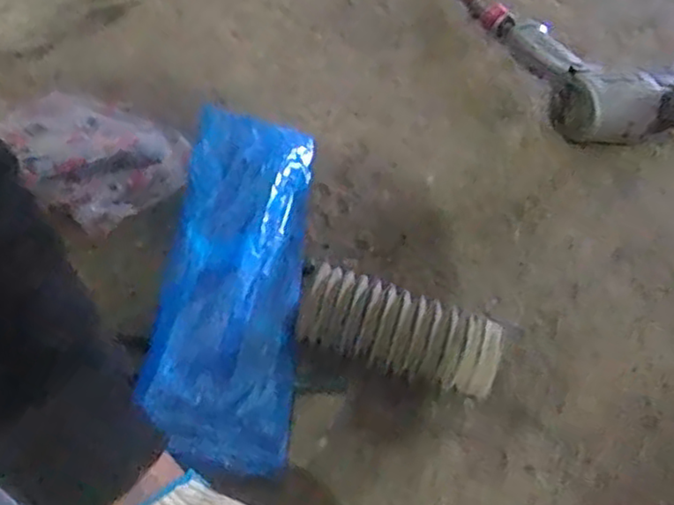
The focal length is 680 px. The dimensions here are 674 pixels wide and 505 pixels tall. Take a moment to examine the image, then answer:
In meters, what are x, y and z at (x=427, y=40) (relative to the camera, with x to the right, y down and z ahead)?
(0.104, -0.244, 0.781)

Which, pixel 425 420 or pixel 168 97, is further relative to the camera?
pixel 168 97

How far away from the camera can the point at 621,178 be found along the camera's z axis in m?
0.667

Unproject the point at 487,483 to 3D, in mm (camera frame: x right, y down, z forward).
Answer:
(104, 160, 467)

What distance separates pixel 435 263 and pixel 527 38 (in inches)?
12.78

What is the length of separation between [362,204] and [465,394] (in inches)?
8.41

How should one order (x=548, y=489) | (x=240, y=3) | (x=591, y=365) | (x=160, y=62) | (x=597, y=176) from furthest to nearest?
1. (x=240, y=3)
2. (x=160, y=62)
3. (x=597, y=176)
4. (x=591, y=365)
5. (x=548, y=489)

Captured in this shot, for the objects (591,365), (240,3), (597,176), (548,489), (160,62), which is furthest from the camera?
(240,3)

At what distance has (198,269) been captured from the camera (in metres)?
0.526

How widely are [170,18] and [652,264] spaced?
0.583 metres

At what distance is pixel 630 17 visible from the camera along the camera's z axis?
803 mm

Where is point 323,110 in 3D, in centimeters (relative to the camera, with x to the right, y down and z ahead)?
(-1.4, -15.0, 71.6)

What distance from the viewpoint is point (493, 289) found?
0.575m

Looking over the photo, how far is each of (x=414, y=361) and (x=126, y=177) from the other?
0.289 meters

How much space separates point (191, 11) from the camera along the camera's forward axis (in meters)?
0.797

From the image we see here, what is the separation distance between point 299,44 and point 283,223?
0.292m

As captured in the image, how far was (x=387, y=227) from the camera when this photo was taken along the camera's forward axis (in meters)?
0.611

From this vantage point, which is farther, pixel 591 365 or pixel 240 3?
pixel 240 3

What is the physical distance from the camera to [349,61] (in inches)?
30.16

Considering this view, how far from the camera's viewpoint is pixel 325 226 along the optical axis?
606mm

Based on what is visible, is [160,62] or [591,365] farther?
[160,62]

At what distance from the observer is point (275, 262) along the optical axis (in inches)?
21.87

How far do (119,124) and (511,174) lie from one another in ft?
1.200
